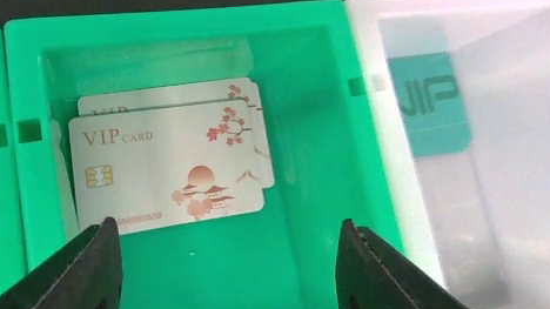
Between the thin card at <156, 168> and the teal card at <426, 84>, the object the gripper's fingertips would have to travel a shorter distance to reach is the thin card.
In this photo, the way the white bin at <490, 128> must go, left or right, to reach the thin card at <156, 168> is left.
